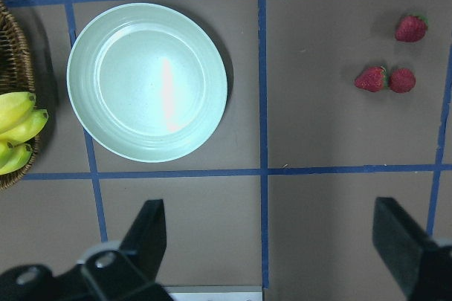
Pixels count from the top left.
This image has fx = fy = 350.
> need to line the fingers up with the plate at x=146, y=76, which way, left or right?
left
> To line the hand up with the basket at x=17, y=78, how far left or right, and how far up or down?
30.8 cm left / 3.4 cm up
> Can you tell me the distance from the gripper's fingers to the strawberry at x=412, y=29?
around 33.9 cm
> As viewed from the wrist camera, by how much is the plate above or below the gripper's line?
3.6 cm up
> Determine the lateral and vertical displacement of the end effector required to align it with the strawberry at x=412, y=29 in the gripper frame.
17.8 cm right / 9.3 cm up
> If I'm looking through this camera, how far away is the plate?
around 44.7 cm
